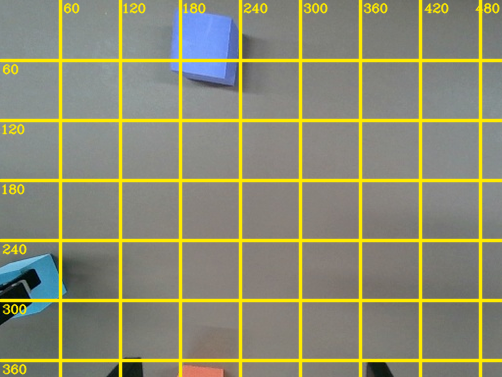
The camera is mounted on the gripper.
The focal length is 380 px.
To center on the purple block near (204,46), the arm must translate left.
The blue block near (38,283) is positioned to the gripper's left.
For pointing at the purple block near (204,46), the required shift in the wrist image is up.
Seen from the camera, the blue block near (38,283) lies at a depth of 46.4 cm.
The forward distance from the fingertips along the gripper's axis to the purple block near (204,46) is 24.9 cm.
